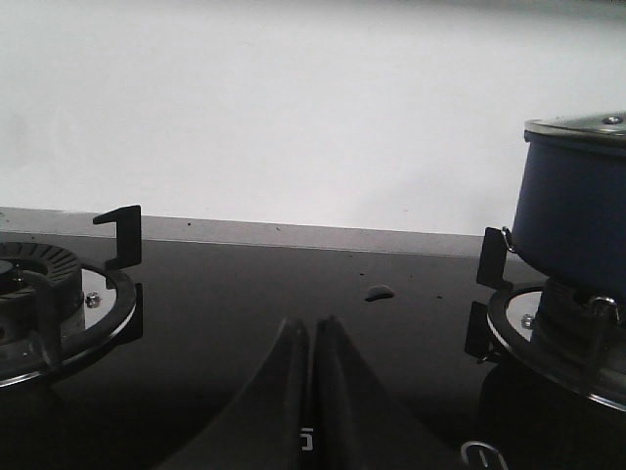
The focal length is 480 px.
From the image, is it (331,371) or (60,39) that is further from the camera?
(60,39)

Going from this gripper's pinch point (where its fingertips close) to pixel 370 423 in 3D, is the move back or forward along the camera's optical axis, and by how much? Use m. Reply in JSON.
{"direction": "back", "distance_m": 0.045}

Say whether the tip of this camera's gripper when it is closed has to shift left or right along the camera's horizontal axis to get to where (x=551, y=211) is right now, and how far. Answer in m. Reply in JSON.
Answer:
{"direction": "right", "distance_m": 0.146}

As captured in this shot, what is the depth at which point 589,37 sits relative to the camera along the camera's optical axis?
1.783ft

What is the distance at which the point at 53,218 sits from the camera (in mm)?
531

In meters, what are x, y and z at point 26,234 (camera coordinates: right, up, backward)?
(-0.285, -0.019, -0.483)

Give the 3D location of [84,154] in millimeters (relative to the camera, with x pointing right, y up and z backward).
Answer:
(-255, 68, -541)

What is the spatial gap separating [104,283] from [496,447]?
0.28 m

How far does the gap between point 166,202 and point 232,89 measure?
15.1 cm

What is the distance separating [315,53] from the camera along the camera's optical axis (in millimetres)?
527

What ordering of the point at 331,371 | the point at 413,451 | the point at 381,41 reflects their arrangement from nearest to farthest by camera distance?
the point at 413,451 → the point at 331,371 → the point at 381,41

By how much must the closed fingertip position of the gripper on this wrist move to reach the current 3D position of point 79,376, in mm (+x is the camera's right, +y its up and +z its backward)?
(-132, -58, -159)

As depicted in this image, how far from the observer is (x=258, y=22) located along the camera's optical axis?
51.4 cm

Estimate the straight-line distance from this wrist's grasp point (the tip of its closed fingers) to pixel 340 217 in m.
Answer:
0.47

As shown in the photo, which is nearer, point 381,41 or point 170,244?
point 170,244

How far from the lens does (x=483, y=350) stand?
0.33 m

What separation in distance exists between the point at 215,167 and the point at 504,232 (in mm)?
322

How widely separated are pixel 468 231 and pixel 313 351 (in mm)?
532

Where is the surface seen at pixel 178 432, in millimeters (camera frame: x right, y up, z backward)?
(-66, -106, -238)

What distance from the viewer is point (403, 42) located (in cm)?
53.0

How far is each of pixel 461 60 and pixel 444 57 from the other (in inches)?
0.76

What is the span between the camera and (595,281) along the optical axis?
27.5 cm

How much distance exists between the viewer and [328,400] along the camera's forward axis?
8.4cm

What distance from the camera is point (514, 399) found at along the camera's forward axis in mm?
278

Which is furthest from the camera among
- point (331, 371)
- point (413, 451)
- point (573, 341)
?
point (573, 341)

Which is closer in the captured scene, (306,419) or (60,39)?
(306,419)
